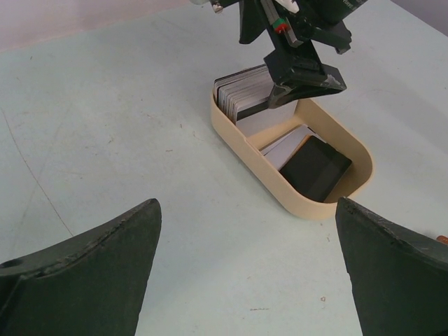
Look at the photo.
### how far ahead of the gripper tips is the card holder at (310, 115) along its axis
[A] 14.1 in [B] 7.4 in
B

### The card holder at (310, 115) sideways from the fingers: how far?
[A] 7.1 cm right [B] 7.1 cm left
A

